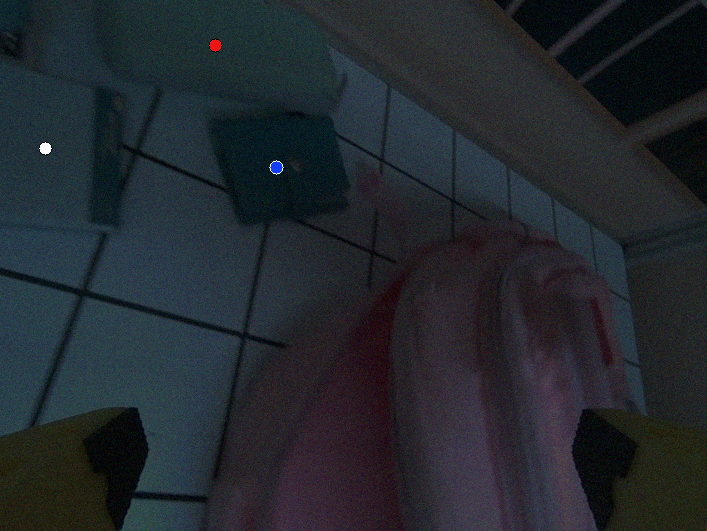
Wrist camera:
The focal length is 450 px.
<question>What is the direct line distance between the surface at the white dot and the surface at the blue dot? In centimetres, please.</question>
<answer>14.5 cm</answer>
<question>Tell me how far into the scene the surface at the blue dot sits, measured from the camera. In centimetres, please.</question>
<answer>33.6 cm</answer>
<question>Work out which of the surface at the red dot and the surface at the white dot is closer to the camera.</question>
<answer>the surface at the white dot</answer>
